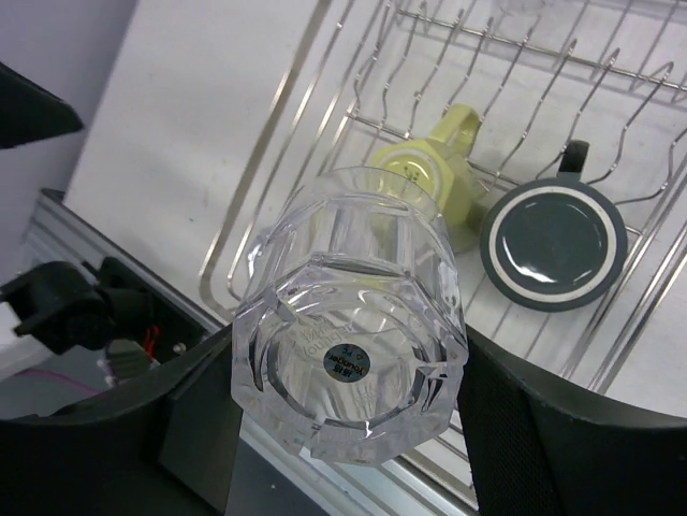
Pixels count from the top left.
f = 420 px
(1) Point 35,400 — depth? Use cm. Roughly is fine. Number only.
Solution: 64
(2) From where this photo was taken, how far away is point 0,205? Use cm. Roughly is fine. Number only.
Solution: 62
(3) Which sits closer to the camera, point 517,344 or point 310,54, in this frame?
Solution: point 517,344
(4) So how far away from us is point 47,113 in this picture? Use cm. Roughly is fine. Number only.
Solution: 21
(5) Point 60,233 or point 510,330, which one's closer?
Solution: point 510,330
